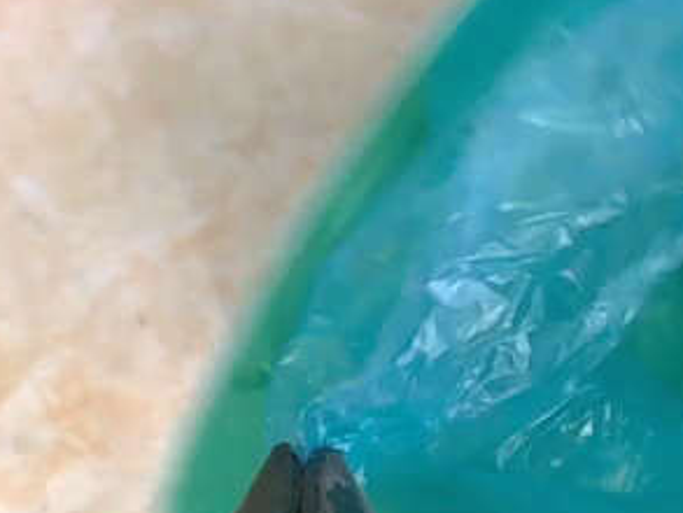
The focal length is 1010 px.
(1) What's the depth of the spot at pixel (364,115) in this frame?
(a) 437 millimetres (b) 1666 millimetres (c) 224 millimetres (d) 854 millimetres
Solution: a
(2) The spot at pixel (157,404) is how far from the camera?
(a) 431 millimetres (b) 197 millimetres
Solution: a
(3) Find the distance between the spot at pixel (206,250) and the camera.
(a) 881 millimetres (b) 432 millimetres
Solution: b
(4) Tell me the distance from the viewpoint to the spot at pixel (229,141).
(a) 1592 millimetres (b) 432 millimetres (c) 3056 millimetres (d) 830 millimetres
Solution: b
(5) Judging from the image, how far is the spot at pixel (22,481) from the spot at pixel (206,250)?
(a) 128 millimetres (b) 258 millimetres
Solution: a
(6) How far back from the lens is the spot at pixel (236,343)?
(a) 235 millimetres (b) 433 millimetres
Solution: b
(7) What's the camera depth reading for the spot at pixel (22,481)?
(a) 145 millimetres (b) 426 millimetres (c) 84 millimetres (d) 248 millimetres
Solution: b
